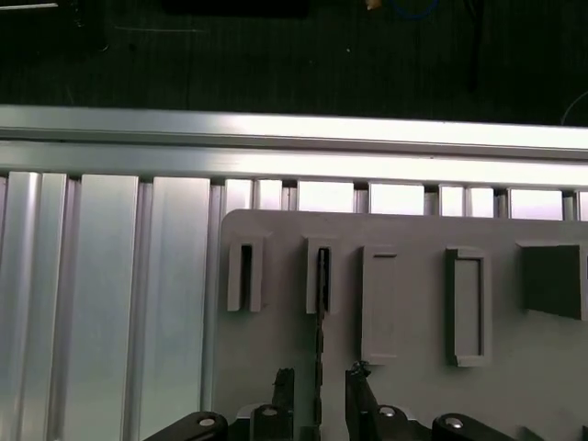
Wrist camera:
Prompt: Find the distance between the spot at (x=78, y=313) and the camera.
Response: approximately 7.6 inches

Prompt: Please tell me the depth of the spot at (x=536, y=255) as seen from the camera.
Response: approximately 7.2 inches

Prompt: If you measured straight from the spot at (x=78, y=313) to the spot at (x=549, y=305) with a ruler, what would you get?
Response: approximately 9.4 inches

